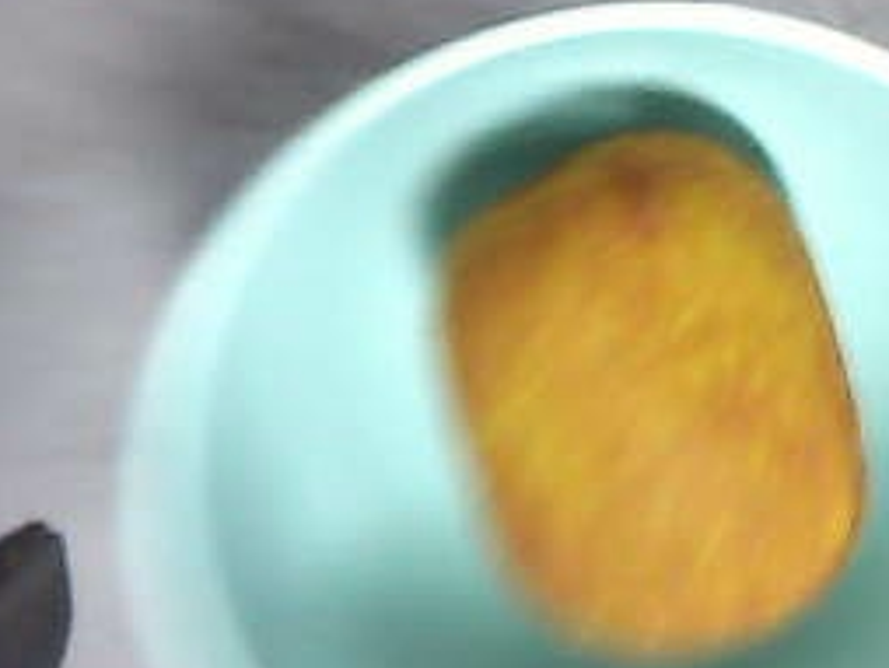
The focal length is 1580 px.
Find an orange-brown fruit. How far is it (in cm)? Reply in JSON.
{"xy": [649, 368], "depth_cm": 19.6}
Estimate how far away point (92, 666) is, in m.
0.240
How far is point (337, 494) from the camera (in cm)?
22.7
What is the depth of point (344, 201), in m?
0.212
